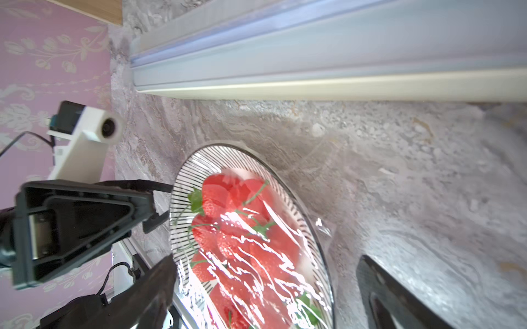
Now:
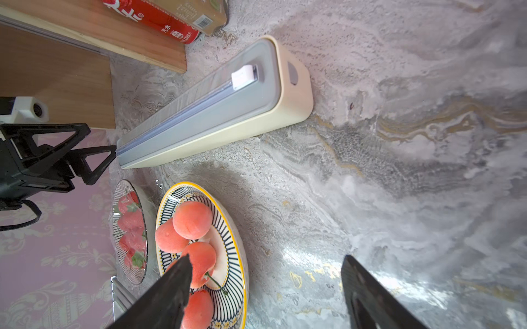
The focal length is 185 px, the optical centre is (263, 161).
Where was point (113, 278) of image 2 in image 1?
hidden
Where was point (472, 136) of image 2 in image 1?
out of view
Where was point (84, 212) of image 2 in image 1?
hidden
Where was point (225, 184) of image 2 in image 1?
[331, 172]
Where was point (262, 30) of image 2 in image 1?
out of view
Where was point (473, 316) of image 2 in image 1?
out of view
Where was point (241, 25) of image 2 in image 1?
out of view
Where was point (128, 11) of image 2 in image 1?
out of view
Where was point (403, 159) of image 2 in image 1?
out of view
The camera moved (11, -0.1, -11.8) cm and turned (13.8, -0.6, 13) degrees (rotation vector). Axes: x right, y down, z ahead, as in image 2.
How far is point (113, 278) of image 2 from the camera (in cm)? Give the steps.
In image 1: hidden, so can't triangulate
Depth: about 61.9 cm
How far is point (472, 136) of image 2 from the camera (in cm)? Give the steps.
In image 1: out of view, so can't triangulate
Depth: about 11.4 cm
